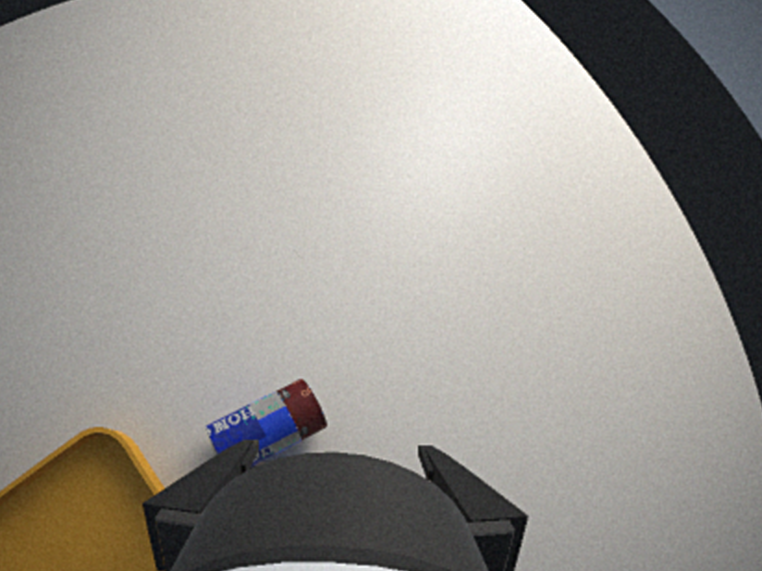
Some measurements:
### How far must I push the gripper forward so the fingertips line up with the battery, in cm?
~0.8 cm.

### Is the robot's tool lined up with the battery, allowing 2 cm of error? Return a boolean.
False

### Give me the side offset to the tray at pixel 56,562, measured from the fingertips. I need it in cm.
Left: 14.1 cm.

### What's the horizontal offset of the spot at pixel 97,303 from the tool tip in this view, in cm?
Left: 13.0 cm.

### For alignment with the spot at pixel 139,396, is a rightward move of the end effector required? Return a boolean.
False

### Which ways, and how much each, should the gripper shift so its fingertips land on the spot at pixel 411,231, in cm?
Right: 4.3 cm, up: 9.4 cm, forward: 9.6 cm.

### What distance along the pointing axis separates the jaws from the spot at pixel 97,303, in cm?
~4.1 cm.

